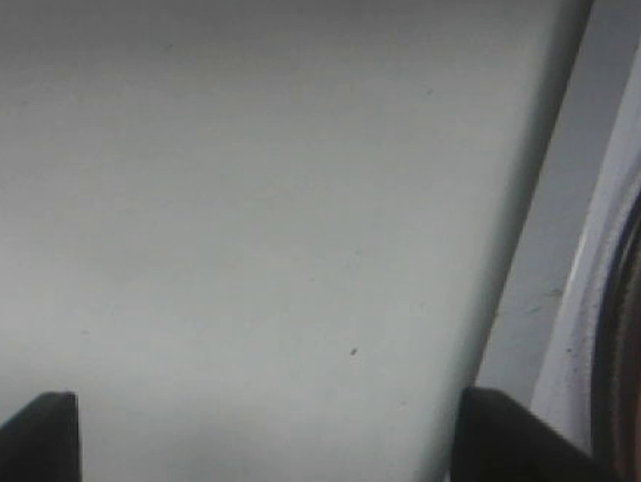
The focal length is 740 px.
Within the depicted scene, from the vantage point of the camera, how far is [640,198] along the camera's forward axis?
260mm

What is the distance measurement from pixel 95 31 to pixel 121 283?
0.077 m

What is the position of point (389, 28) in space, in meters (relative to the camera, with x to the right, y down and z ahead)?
(0.024, -0.075, 0.266)

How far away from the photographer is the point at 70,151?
220mm

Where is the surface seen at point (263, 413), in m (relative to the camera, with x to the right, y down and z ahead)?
(-0.020, 0.059, 0.252)

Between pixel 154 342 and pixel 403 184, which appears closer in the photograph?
pixel 154 342

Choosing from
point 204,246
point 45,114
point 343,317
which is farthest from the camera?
point 343,317

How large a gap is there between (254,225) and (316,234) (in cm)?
2.3

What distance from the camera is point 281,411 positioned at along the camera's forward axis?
0.837 ft

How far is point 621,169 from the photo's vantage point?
25.8 centimetres

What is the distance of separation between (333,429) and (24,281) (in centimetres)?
11.9

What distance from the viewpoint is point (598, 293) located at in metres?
0.253

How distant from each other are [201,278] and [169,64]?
0.227 feet

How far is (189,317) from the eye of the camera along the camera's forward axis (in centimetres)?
23.9

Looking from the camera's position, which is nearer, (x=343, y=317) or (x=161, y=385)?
(x=161, y=385)

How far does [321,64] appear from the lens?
0.838 ft

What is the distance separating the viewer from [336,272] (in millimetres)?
262

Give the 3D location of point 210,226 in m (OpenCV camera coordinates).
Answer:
(-0.036, -0.005, 0.241)

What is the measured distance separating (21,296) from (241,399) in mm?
80

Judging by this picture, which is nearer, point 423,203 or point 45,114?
point 45,114

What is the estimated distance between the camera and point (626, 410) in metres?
0.250

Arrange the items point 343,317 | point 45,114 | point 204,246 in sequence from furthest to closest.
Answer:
point 343,317 > point 204,246 > point 45,114

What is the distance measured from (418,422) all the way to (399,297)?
1.89 inches
